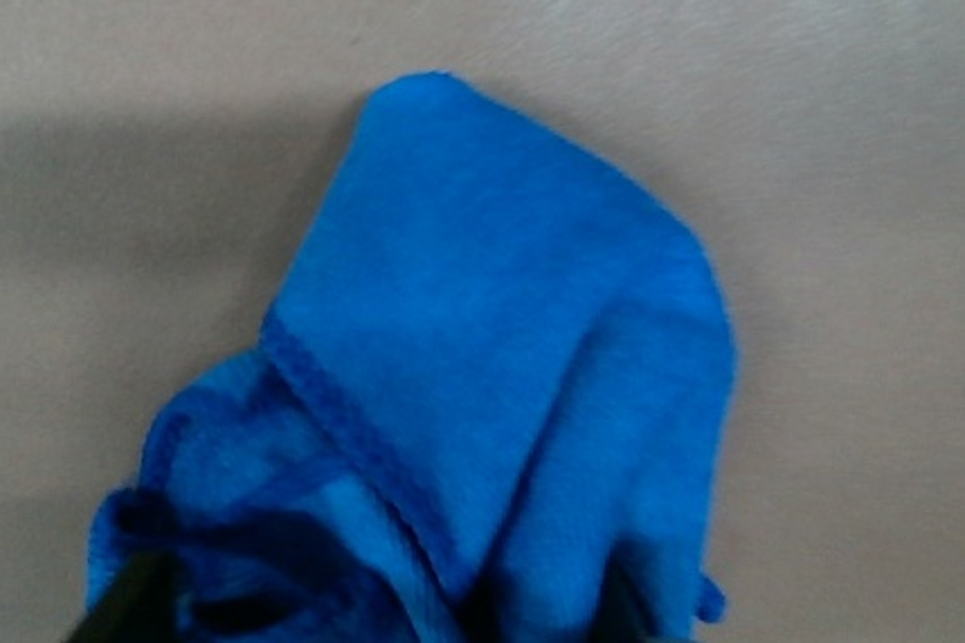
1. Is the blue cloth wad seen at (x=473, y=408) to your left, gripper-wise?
No.
